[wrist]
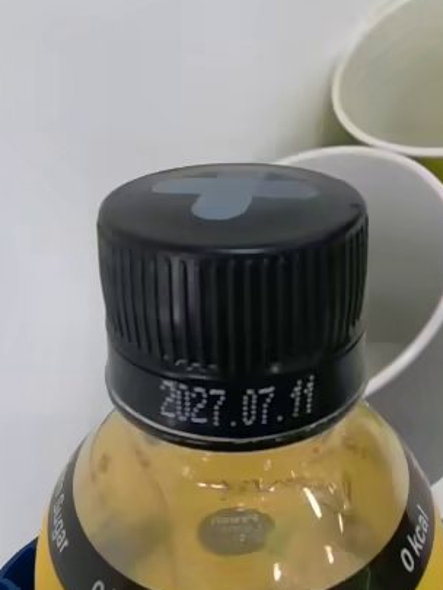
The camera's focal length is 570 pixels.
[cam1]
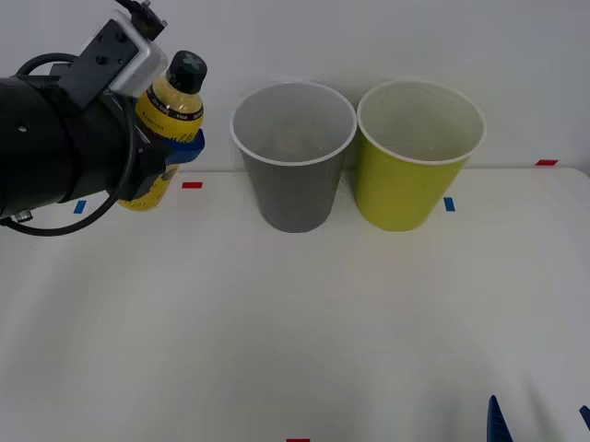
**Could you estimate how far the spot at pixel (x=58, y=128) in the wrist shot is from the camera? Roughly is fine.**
0.34 m

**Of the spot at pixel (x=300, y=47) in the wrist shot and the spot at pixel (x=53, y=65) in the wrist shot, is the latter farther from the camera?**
No

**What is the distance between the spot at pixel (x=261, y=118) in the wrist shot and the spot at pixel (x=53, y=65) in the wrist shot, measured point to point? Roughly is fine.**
0.16 m

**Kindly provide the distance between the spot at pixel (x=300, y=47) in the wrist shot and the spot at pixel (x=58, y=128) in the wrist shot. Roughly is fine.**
0.20 m

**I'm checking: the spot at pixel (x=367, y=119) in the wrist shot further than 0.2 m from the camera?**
Yes

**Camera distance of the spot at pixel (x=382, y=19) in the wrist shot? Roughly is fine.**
0.46 m

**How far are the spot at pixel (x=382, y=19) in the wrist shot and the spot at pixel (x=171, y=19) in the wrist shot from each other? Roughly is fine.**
0.20 m

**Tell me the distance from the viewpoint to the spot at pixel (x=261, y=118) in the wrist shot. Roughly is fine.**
0.43 m

